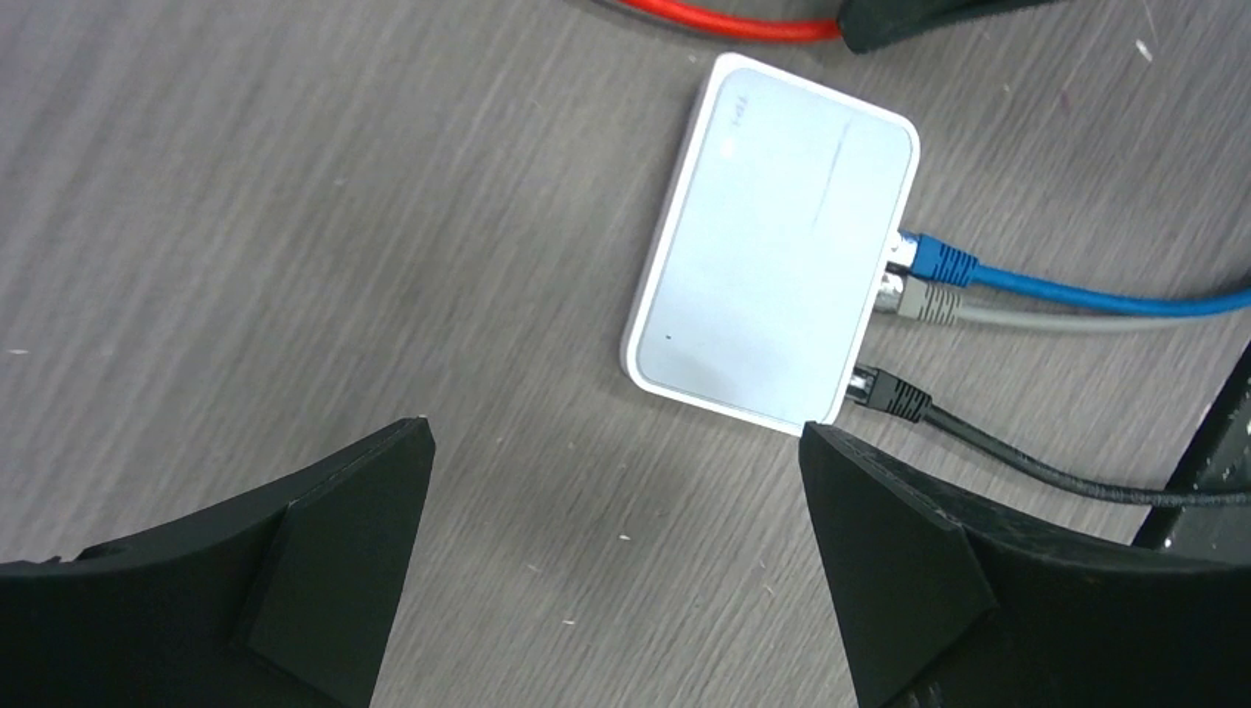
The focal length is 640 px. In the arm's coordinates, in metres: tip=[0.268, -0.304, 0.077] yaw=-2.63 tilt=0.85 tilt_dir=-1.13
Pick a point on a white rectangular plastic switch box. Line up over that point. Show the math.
White rectangular plastic switch box: at (775, 280)
Going straight down, the gripper lands at: (598, 405)
Error right in the image ≈ 0.052 m
Error up in the image ≈ 0.040 m
Image right, in the arm's axes = (cos(yaw), sin(yaw)) = (cos(-2.63), sin(-2.63)) = (-0.872, -0.490)
Image up, in the arm's axes = (-sin(yaw), cos(yaw)) = (0.490, -0.872)
Move = error right × image right + error up × image up = 0.052 × (-0.872, -0.490) + 0.040 × (0.490, -0.872) = (-0.026, -0.060) m
New position = tip + move = (0.268, -0.304) + (-0.026, -0.060) = (0.242, -0.364) m
Distance to move = √((-0.026)² + (-0.060)²) = 0.065 m
Lined up already (within 0.02 m)? 0.065 ≥ 0.02, so no
